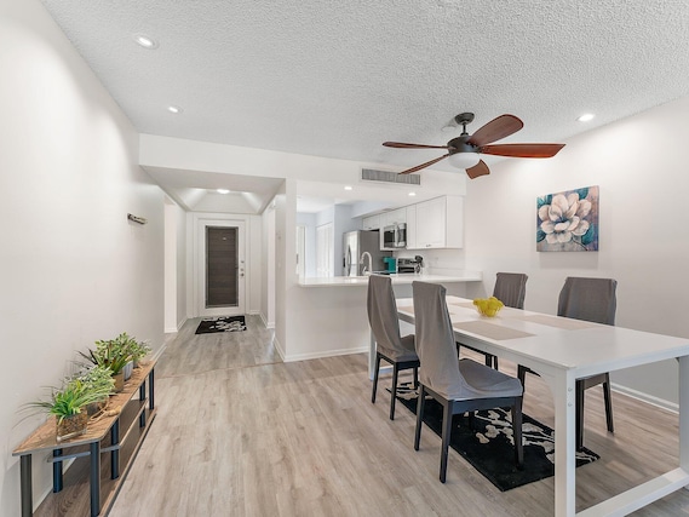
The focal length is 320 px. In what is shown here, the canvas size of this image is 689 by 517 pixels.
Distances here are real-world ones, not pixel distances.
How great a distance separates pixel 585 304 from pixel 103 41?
3641mm

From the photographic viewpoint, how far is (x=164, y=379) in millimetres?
3257

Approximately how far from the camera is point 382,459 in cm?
192

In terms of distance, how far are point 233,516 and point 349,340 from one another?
259cm

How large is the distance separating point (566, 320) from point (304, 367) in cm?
254

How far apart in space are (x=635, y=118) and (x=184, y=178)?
4.50 m

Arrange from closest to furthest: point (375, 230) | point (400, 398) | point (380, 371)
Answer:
1. point (400, 398)
2. point (380, 371)
3. point (375, 230)

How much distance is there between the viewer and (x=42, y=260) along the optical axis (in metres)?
1.66

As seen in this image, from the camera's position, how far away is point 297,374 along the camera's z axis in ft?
11.0

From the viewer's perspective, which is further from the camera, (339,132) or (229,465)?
(339,132)

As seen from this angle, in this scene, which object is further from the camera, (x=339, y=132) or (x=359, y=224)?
(x=359, y=224)

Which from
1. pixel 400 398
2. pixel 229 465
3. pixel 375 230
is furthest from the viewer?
pixel 375 230

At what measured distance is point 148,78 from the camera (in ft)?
7.51

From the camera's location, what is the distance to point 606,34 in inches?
66.5

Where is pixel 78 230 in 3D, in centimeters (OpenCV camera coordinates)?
(-159, -17, 201)

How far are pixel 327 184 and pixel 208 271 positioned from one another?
382 cm

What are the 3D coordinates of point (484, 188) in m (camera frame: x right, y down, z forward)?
(1.92, -0.96, 4.28)

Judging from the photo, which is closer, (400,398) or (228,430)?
(228,430)

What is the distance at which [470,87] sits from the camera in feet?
7.45

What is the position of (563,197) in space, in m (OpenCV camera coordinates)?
(2.27, -0.62, 3.20)

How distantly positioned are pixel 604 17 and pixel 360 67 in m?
1.32

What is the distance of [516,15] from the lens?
158 centimetres

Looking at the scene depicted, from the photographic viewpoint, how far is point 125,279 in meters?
2.85
